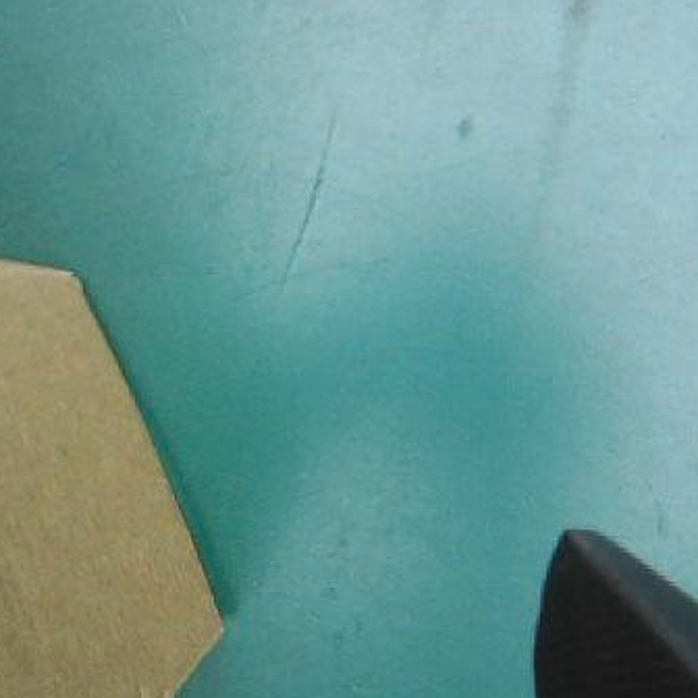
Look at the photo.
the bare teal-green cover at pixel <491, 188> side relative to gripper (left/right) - right
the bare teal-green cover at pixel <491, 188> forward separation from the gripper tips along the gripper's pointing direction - 139 millimetres
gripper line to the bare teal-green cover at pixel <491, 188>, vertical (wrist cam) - 18 millimetres up
